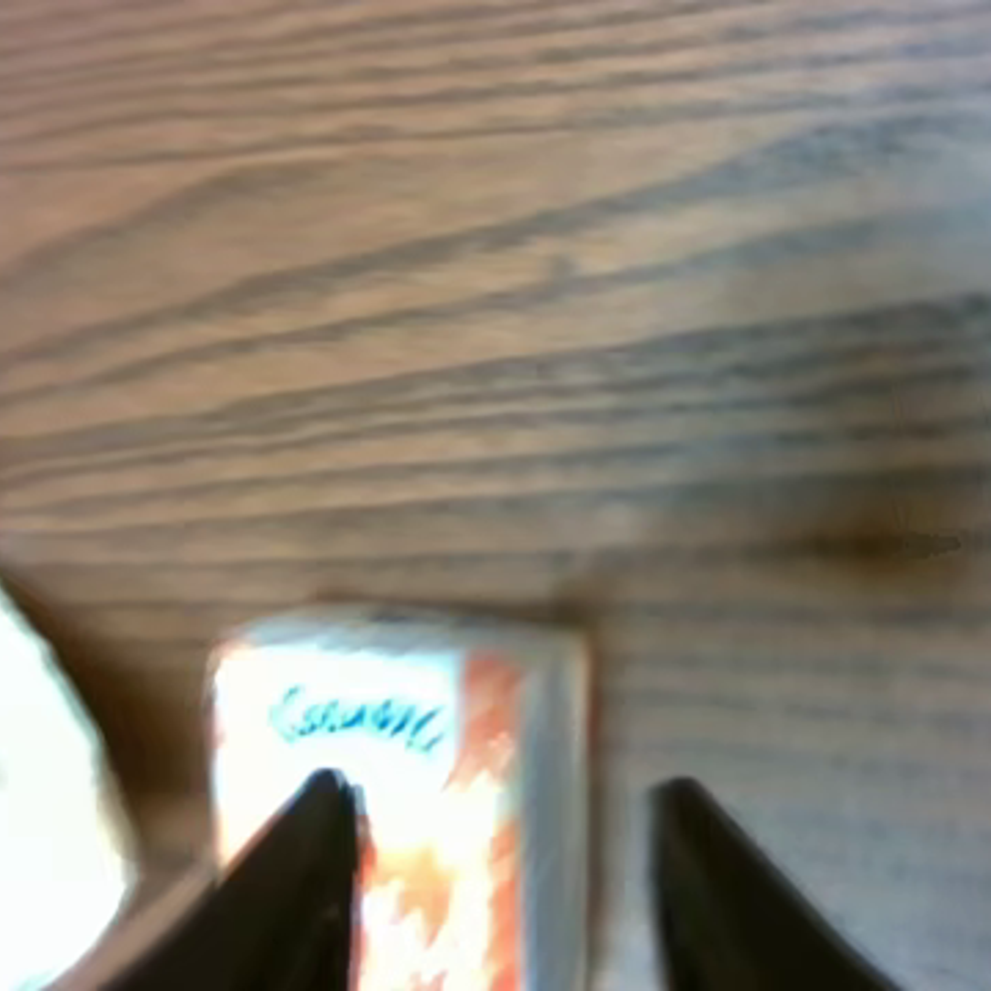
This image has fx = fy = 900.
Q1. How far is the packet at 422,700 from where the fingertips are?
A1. The distance from the fingertips to the packet at 422,700 is 0.028 metres.

